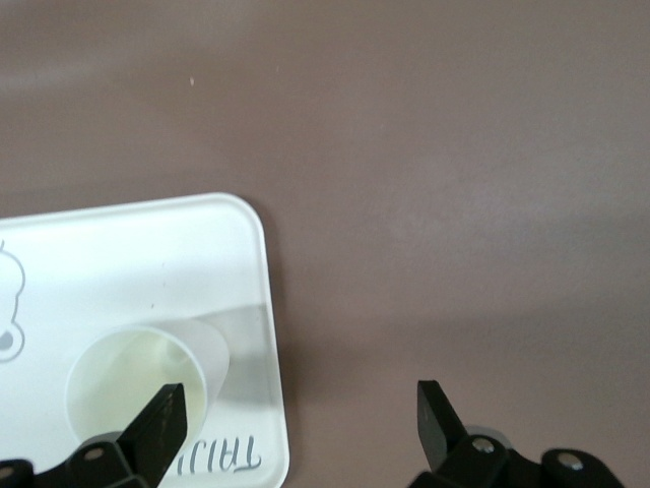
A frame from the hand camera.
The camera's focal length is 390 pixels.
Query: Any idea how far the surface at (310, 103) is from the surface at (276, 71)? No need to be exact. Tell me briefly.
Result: Straight-line distance, the surface at (310, 103) to the surface at (276, 71): 3cm.
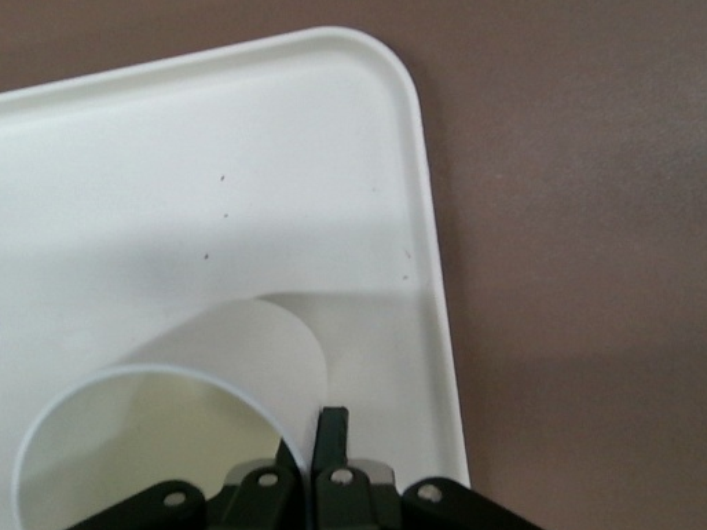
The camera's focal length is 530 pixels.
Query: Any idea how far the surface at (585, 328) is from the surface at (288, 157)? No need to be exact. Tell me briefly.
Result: Straight-line distance, the surface at (585, 328) to the surface at (288, 157): 13cm.
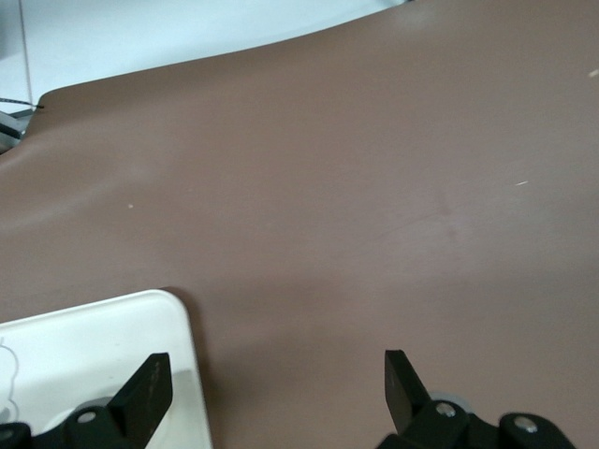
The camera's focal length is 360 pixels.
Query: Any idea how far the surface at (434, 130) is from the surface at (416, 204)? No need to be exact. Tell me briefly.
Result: Straight-line distance, the surface at (434, 130) to the surface at (416, 204): 8cm.
